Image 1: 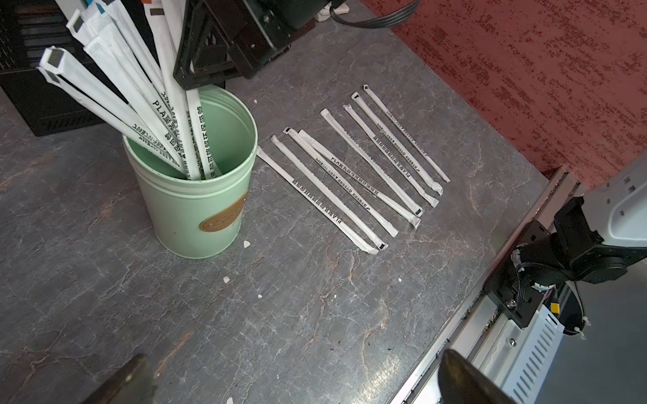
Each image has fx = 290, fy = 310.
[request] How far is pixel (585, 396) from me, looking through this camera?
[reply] It's 42.8 cm away.
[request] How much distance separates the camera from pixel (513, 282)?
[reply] Somewhere near 45.2 cm.
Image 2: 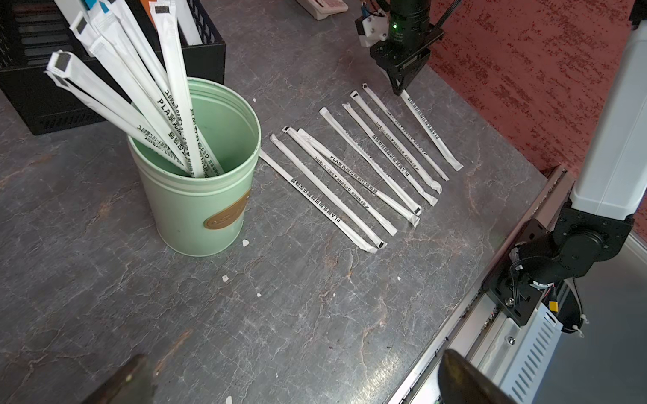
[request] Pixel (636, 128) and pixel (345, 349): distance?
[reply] Around 36.7 cm, point to point.
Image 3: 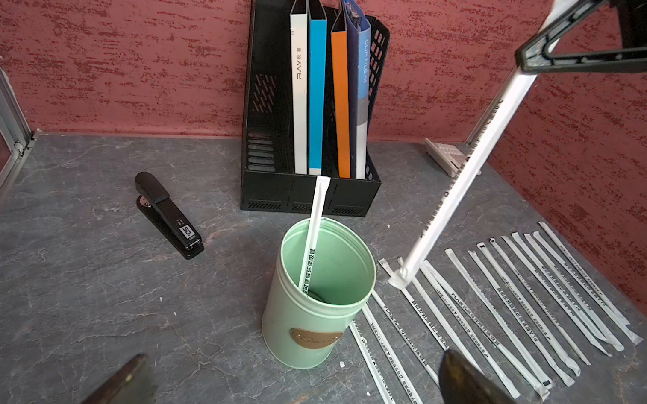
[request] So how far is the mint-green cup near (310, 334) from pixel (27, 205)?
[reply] Somewhere around 47.6 cm.
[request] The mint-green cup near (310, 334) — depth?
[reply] Depth: 30.6 cm.
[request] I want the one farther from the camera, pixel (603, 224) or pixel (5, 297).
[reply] Pixel (603, 224) is the farther one.
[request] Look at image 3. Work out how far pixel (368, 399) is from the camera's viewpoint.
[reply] About 37.1 cm from the camera.
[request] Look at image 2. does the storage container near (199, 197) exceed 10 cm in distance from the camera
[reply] yes
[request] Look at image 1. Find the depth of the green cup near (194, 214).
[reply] Maybe 24.1 cm.
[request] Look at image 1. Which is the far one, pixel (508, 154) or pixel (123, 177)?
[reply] Pixel (508, 154) is further.
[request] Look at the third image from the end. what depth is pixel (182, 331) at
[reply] 29.1 cm from the camera.
